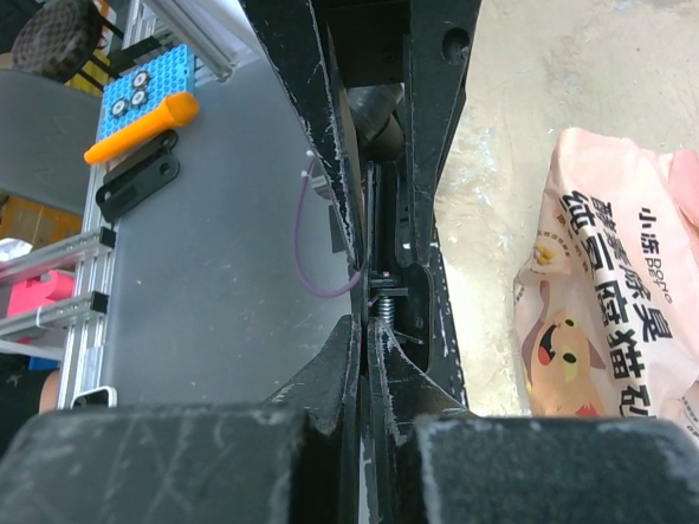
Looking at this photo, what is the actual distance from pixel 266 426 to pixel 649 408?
0.277m

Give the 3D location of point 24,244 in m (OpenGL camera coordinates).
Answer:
(-0.578, 0.031, -0.845)

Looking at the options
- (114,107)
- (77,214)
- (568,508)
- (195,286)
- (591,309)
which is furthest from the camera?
(77,214)

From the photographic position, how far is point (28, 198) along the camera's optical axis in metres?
1.237

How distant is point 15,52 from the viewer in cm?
148.5

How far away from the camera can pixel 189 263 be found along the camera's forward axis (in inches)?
26.05

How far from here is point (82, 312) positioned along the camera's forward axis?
69.7 cm

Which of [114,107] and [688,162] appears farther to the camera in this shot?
[114,107]

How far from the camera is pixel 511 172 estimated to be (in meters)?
0.504

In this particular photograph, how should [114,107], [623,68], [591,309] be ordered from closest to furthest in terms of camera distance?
[591,309], [623,68], [114,107]

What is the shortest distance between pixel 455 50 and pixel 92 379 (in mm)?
707

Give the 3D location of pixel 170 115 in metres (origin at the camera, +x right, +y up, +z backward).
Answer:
(-0.278, 0.228, -0.736)

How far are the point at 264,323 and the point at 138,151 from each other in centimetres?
41.1

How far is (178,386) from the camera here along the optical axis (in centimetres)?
59.7

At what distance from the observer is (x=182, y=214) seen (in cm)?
70.3

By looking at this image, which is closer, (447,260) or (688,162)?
(688,162)

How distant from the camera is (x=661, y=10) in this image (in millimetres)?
490

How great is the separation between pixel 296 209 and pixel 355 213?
0.459 m

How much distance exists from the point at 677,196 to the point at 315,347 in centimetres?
37.3

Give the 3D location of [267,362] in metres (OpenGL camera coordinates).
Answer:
(-0.096, -0.118, -0.549)

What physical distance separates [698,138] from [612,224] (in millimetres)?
227

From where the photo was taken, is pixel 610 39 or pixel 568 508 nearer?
pixel 568 508

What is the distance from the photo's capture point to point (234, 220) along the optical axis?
0.652 m
